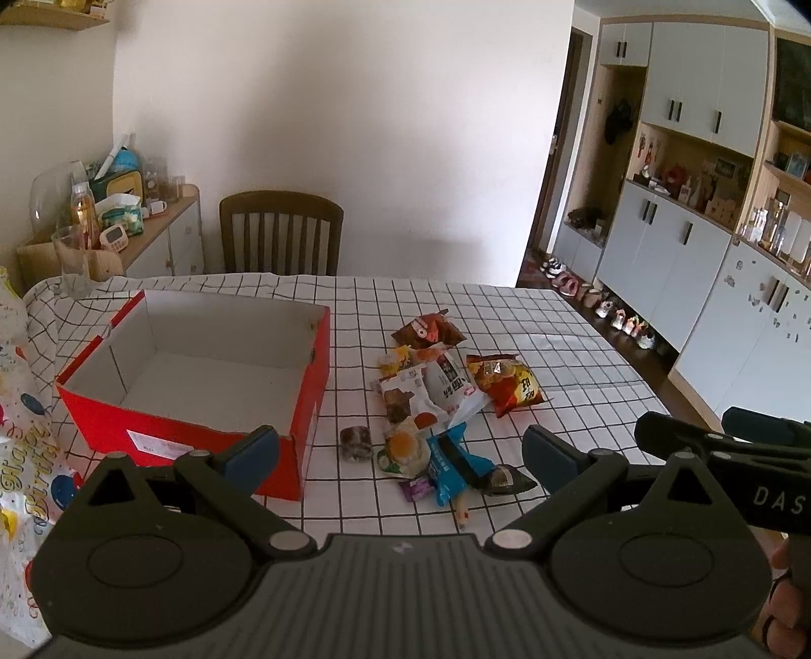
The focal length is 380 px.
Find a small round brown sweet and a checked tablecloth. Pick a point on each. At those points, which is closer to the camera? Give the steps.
Small round brown sweet: at (356, 442), depth ≈ 38.6 cm
Checked tablecloth: at (558, 345), depth ≈ 64.4 cm
Compare the depths: 38.6 < 64.4
Closer to the camera: small round brown sweet
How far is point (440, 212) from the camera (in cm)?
132.9
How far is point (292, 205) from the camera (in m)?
1.154
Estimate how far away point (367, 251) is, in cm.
136.8
